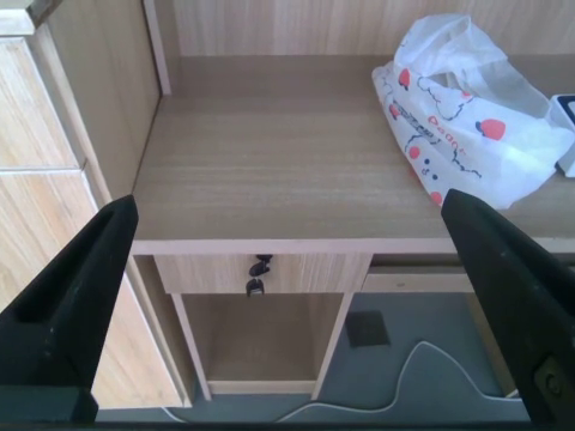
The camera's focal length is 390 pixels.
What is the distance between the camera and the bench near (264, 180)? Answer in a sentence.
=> The camera is separated from the bench near (264, 180) by 20.0 in.
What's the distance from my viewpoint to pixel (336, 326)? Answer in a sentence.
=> Along the camera's viewing axis, pixel (336, 326) is 26.2 in out.
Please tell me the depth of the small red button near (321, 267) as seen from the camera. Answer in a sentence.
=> This photo doesn't show any small red button.
